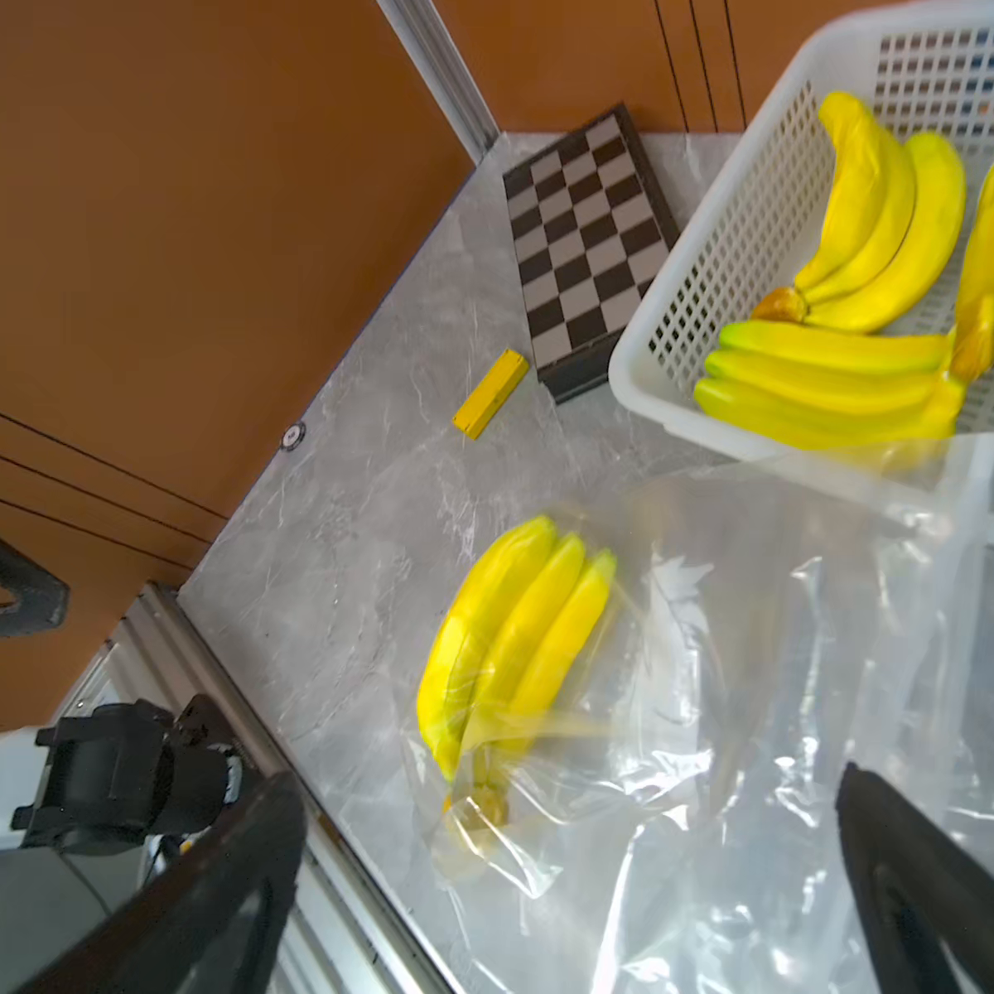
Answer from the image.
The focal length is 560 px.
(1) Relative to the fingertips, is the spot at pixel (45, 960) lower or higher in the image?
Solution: The spot at pixel (45, 960) is lower in the image.
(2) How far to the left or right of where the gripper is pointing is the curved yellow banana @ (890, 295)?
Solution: Estimate: 21.7 centimeters right.
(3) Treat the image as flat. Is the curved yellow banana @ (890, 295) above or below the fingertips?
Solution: In the image, the curved yellow banana @ (890, 295) is above the fingertips.
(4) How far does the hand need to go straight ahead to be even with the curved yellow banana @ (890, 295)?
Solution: Roughly 33.8 centimeters.
